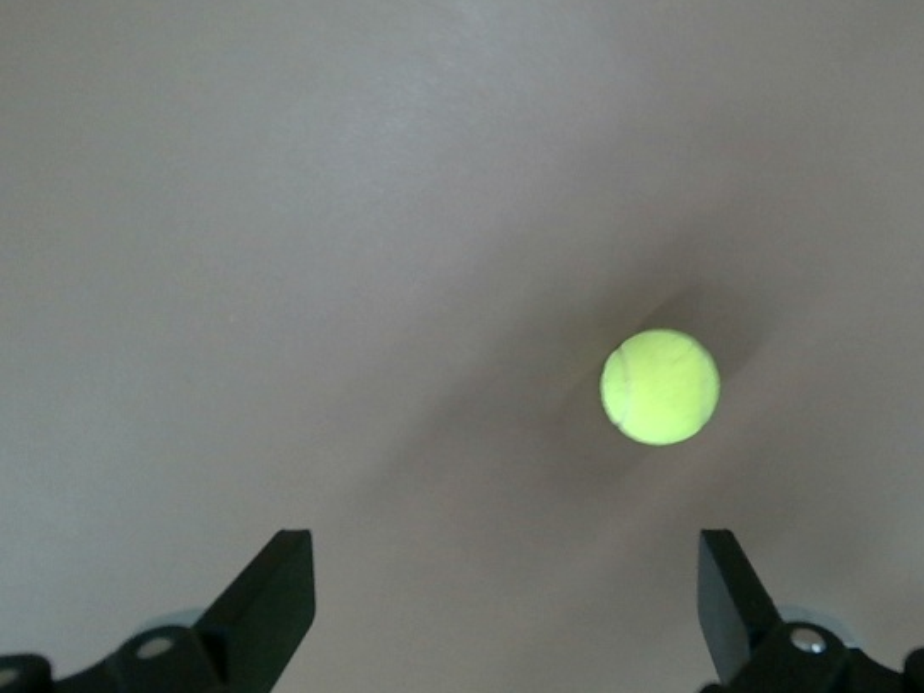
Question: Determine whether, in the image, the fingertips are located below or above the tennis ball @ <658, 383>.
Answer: below

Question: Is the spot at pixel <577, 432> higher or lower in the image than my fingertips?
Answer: higher

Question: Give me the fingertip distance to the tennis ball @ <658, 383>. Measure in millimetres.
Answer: 208

